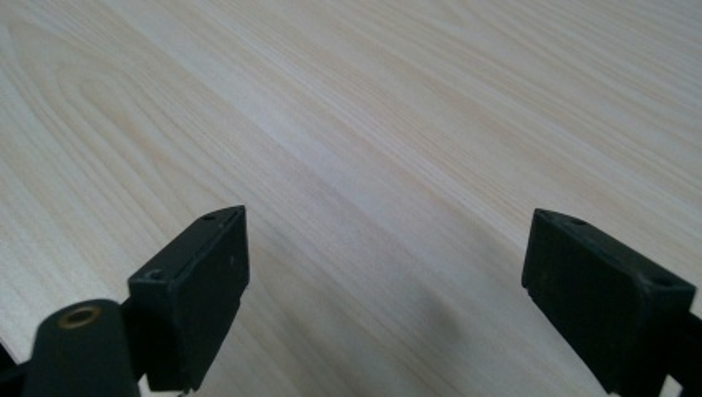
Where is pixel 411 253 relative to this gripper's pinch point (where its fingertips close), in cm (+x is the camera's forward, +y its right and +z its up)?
(2.3, 1.4, -1.4)

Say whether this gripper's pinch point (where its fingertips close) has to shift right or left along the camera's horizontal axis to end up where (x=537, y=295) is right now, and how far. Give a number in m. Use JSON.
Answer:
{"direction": "right", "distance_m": 0.040}

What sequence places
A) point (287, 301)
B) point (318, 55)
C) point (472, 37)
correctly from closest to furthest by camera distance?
point (287, 301) < point (318, 55) < point (472, 37)

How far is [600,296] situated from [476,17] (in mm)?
188

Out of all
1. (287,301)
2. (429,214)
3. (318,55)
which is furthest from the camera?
(318,55)

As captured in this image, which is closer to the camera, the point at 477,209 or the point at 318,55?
the point at 477,209

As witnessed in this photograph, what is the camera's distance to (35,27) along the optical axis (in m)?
0.168

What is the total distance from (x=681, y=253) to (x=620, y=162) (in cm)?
4.6

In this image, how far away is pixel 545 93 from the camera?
0.608 ft

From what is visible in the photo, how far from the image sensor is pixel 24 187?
5.16 inches

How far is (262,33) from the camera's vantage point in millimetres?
182

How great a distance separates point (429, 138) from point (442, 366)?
0.094m

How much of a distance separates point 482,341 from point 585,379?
0.118 ft

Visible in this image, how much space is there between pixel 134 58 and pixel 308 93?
82mm

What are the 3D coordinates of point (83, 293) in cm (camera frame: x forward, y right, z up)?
(11.6, -8.7, -3.1)

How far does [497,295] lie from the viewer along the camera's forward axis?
131mm

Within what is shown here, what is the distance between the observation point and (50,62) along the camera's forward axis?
0.159 metres

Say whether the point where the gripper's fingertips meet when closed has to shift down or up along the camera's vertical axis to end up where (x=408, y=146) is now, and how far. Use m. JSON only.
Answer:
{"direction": "up", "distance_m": 0.029}

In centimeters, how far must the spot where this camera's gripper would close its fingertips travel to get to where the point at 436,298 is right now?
4.0

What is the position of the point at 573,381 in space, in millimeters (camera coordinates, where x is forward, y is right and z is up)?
(119, 74, -61)

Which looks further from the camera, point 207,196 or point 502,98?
point 502,98

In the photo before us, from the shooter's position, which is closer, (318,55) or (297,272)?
(297,272)

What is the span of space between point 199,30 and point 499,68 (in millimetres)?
155

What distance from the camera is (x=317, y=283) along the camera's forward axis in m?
0.126

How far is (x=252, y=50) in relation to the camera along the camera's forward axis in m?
0.175

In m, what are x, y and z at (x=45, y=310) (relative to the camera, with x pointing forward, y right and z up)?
(0.113, -0.097, -0.036)

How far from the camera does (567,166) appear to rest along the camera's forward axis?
0.164m
